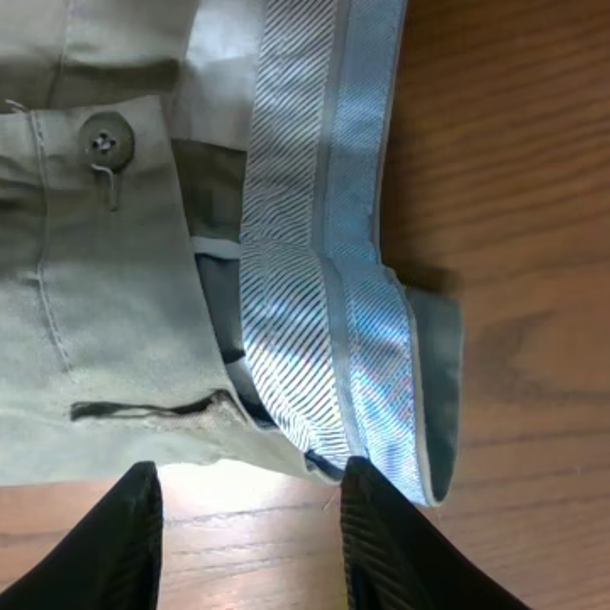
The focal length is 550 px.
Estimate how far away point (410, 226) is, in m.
0.19
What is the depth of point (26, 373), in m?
0.19
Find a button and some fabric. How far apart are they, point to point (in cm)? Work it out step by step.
Button: at (107, 138), depth: about 16.8 cm
Fabric: at (9, 316), depth: about 18.1 cm
Gap across the image: about 6.5 cm
Depth gap = 18.1 - 16.8 = 1.3 cm
Total distance = sqrt(gap across the image^2 + depth gap^2) = sqrt(6.5^2 + 1.3^2) = 6.6 cm
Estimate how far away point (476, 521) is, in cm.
23.7
